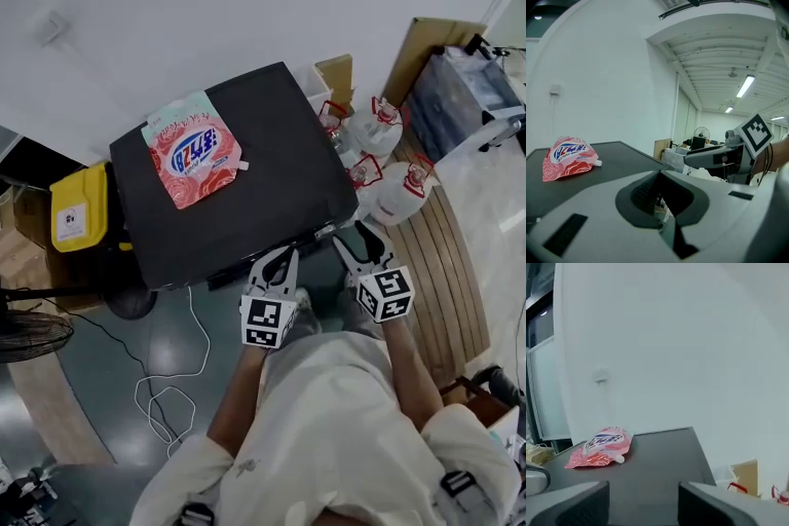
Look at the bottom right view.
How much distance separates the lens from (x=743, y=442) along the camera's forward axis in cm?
81.9

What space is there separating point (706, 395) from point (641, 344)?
527 mm

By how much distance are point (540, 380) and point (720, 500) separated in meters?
1.978

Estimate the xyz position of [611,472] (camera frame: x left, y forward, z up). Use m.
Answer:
(0.113, 0.293, -0.192)

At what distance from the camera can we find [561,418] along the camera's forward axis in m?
1.311

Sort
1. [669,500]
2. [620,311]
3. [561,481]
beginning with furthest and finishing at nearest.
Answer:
[620,311], [561,481], [669,500]

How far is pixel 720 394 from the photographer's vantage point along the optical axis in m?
0.836

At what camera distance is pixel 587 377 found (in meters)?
0.950

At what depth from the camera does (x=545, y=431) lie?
1.369 metres

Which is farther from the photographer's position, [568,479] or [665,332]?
[665,332]

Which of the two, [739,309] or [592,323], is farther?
[592,323]

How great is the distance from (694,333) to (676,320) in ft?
0.468

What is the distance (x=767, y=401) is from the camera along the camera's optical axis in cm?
79.7

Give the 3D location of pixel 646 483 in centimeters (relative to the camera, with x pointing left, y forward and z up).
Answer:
(1.8, 23.7, -17.4)

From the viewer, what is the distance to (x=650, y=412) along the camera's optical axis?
89.7 centimetres

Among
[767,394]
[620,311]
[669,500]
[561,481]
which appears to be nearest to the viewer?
[669,500]

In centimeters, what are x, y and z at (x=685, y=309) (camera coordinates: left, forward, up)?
(-18.7, 85.0, 55.3)

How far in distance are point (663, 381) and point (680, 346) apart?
24.2 centimetres

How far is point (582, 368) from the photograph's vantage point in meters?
0.954

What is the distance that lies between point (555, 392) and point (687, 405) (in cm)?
141.3

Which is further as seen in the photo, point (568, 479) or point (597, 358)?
point (597, 358)

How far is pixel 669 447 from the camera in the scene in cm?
41.4

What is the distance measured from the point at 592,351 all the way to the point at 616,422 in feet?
1.795
